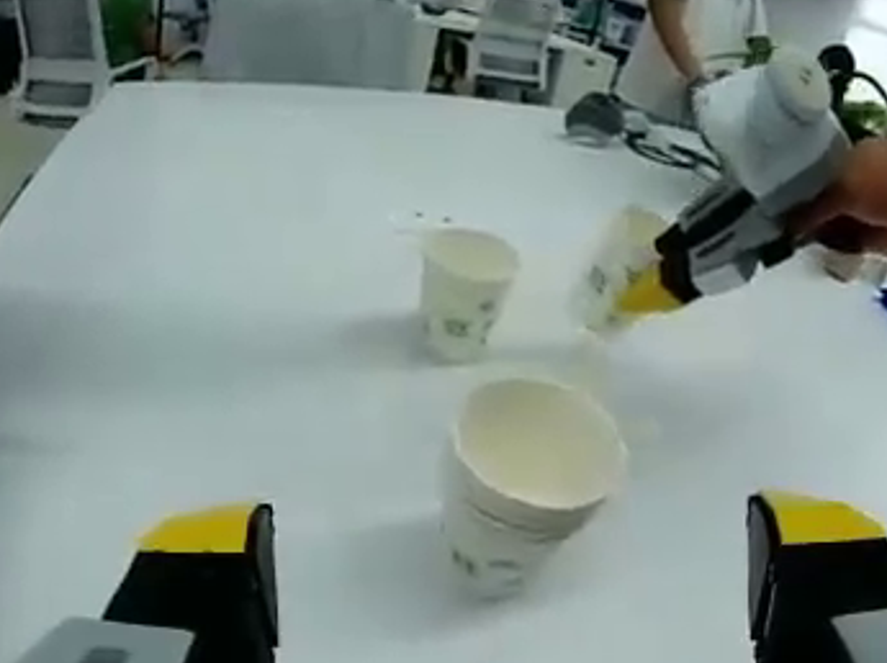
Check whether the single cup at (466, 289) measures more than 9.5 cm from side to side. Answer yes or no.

No

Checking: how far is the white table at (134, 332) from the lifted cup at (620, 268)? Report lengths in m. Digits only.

0.374

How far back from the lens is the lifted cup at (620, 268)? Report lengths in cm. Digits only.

37.3

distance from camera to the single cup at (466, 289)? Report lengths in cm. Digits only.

38.2

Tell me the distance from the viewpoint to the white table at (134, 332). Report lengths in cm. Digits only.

34.9

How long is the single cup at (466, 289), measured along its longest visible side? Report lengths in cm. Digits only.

10.1

